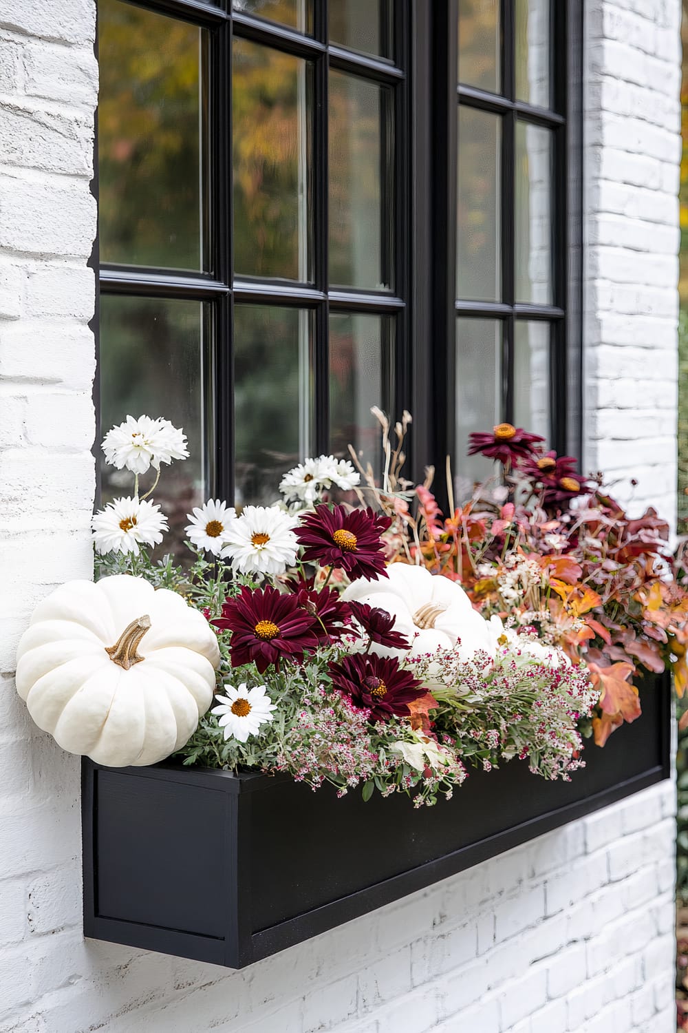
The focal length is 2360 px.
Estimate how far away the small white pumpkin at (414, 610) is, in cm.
207.2
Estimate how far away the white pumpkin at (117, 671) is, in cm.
188.2
